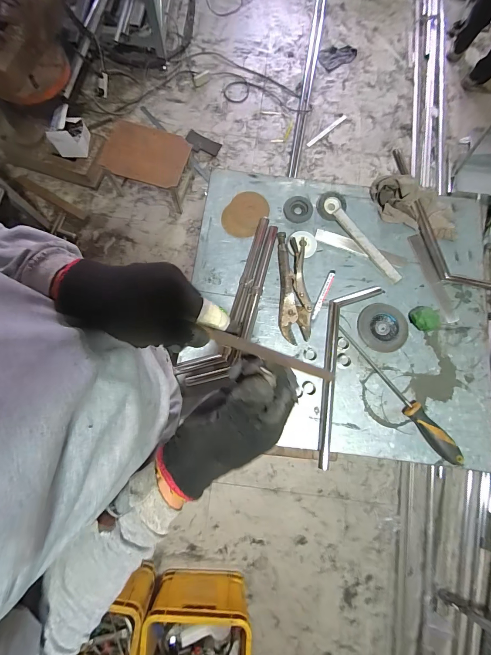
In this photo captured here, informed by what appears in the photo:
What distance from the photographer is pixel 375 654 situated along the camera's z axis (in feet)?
4.205

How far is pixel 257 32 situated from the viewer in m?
1.848

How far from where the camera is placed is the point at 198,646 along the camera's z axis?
1.180m

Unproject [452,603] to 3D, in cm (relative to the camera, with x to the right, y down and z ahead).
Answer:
(86.6, 115.0, 130.7)

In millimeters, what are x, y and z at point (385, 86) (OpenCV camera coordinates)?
(891, -1543, 1786)

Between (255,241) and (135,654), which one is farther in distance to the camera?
(135,654)

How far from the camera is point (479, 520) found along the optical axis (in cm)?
139.3

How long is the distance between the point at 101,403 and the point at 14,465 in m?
0.103

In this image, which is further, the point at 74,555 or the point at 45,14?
the point at 45,14

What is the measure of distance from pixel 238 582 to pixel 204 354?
121.8 centimetres

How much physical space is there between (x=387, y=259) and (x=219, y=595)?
1327 millimetres

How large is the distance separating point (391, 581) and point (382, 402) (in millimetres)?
1268

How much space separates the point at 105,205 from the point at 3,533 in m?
1.705

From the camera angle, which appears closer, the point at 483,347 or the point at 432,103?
the point at 483,347

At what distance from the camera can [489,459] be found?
55.6 centimetres

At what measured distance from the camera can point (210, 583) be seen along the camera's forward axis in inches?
48.41

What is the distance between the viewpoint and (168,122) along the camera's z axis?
167.8 centimetres

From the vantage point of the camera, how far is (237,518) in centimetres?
132.3

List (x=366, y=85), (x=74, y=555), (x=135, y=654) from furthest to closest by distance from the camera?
1. (x=366, y=85)
2. (x=135, y=654)
3. (x=74, y=555)

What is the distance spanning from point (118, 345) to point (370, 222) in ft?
1.850

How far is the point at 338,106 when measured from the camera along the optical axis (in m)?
1.771

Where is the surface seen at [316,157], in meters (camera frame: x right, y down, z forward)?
(0.417, -1.013, 1.671)

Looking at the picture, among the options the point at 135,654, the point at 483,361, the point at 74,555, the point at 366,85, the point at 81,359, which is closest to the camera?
the point at 81,359
